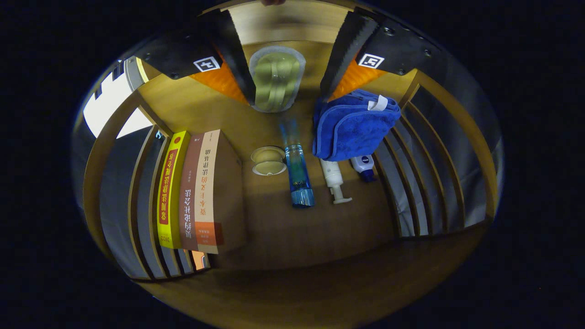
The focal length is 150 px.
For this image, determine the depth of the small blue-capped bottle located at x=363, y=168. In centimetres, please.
38.5 cm or so.

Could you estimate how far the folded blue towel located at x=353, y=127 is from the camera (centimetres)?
Maybe 25.0 cm.

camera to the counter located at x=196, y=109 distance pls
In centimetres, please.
Looks like 23.3 cm.

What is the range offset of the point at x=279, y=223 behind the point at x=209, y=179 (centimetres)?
My estimate is 11.7 cm.

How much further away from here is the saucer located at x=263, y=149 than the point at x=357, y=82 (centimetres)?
The saucer located at x=263, y=149 is farther by 28.1 cm.

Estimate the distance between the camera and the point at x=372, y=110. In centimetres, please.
Roughly 23.2 cm.

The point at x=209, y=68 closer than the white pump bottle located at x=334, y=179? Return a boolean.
True

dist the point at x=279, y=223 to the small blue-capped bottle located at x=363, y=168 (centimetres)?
About 28.9 cm apart.

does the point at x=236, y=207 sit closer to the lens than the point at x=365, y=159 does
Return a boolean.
True

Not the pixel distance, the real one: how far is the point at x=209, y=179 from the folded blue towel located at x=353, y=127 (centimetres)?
Straight line: 28.2 cm.

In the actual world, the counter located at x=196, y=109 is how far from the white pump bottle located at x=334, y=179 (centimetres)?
That's roughly 37.3 cm.

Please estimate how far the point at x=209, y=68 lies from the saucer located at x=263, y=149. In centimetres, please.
31.6 cm

